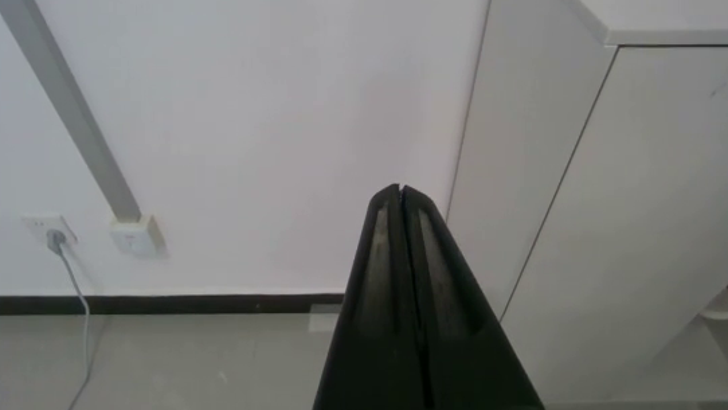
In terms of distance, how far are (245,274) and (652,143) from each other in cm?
74.7

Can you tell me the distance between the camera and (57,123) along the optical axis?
64.4 cm

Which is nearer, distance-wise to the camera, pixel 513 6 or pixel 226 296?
pixel 513 6

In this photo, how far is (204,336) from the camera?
0.933 meters

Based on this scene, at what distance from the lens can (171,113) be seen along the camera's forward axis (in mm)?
633

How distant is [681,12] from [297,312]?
33.38 inches

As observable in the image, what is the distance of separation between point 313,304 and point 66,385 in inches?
20.22

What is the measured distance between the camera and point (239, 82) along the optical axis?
60.2 cm

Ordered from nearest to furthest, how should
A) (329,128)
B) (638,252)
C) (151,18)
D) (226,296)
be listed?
1. (638,252)
2. (151,18)
3. (329,128)
4. (226,296)

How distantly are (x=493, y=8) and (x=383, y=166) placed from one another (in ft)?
0.907

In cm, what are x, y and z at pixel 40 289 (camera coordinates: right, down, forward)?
(-68.1, 17.9, 92.2)

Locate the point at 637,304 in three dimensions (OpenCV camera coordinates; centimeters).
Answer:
(30.7, 11.2, 49.1)

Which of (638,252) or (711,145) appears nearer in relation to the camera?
(711,145)

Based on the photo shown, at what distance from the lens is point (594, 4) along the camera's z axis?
0.986 feet

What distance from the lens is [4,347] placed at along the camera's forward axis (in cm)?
92.2

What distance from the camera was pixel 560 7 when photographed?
1.115 ft

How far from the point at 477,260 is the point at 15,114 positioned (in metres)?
0.683

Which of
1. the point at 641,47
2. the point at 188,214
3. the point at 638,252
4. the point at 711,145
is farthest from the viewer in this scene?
the point at 188,214

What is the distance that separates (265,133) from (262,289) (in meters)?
0.389

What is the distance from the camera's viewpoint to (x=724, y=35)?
264 mm

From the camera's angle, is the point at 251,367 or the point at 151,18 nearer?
the point at 151,18

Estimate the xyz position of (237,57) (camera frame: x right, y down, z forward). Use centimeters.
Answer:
(-16.4, -19.1, 57.7)

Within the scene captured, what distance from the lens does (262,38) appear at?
1.841ft
